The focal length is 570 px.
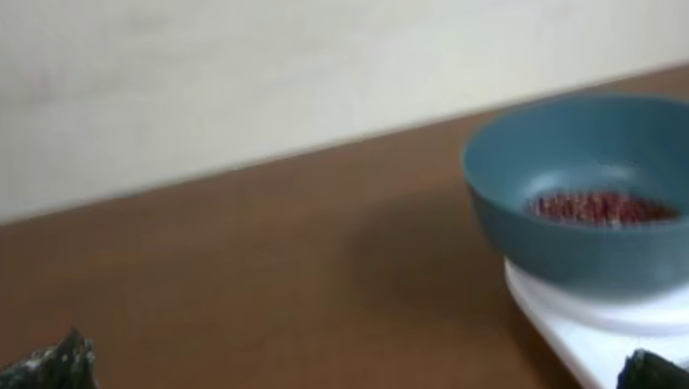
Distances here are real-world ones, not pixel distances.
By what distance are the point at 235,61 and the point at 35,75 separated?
191 mm

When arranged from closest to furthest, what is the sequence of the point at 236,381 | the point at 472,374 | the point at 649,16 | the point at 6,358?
the point at 472,374
the point at 236,381
the point at 6,358
the point at 649,16

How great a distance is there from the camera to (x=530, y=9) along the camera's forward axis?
624 millimetres

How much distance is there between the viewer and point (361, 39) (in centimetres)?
60.0

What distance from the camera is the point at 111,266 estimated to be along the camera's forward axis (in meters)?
0.50

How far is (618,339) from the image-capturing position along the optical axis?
0.30 m

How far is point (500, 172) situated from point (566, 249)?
11.4 cm

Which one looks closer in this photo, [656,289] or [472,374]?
[656,289]

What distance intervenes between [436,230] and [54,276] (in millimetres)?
331

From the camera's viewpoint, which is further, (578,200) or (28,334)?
(28,334)

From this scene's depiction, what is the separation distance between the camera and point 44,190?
60.2 centimetres

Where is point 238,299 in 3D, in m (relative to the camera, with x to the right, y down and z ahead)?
(-0.079, 0.078, 0.427)

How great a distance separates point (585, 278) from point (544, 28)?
0.43m

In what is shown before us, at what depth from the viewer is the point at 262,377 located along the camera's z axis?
354 mm

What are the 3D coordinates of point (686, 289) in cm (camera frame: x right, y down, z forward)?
(18.5, 5.1, 29.8)

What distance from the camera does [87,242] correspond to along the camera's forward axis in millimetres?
545

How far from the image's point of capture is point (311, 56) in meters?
0.60

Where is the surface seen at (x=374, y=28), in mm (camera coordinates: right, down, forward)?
(32, -178, 598)

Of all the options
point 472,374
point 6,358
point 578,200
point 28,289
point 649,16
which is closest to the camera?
point 472,374

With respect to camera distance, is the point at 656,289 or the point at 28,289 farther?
the point at 28,289

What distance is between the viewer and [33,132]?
575mm

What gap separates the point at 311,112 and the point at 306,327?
29.9 centimetres

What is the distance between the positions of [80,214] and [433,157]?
37.2cm
